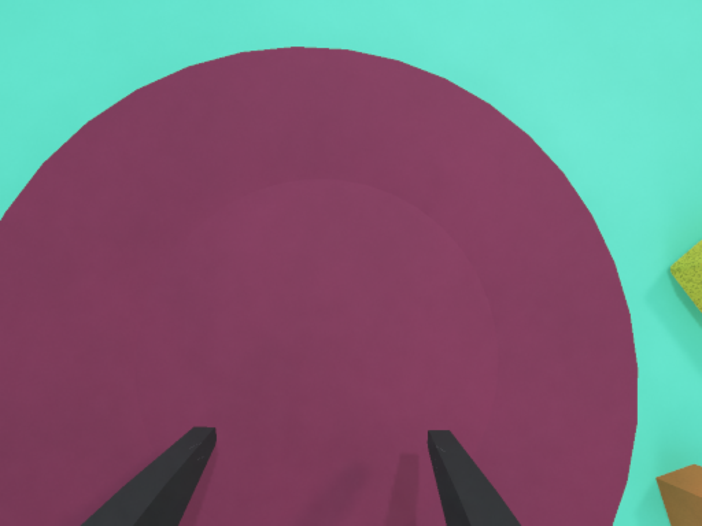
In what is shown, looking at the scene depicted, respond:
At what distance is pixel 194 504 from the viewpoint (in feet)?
0.481

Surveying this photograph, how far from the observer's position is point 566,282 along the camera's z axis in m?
0.170

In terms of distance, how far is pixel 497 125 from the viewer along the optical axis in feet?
0.570

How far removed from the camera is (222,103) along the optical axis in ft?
0.533

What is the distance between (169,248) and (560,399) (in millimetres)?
172

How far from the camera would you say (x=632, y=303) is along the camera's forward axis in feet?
0.610

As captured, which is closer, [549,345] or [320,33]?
[549,345]

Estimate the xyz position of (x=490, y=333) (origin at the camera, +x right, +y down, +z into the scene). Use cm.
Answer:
(6.1, 3.1, 17.1)

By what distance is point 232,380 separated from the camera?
0.155m

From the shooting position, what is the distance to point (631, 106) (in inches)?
8.01

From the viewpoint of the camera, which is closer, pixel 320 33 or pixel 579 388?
pixel 579 388

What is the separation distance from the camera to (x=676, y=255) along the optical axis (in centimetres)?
19.3

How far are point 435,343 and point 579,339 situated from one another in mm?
61

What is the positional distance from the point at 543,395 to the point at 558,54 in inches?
6.71

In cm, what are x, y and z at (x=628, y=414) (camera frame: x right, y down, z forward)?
(11.3, 6.2, 16.0)
